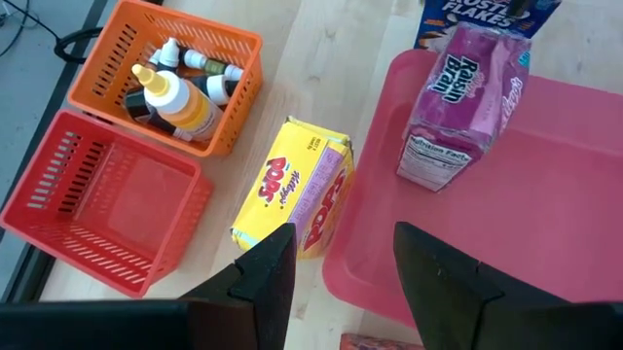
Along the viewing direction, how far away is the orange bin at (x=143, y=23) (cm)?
30.5 centimetres.
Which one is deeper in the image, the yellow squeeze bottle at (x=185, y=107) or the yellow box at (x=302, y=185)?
The yellow squeeze bottle.
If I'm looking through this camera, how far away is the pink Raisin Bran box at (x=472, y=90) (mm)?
163 millimetres.
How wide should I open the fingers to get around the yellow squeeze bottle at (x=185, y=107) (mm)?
32 millimetres.
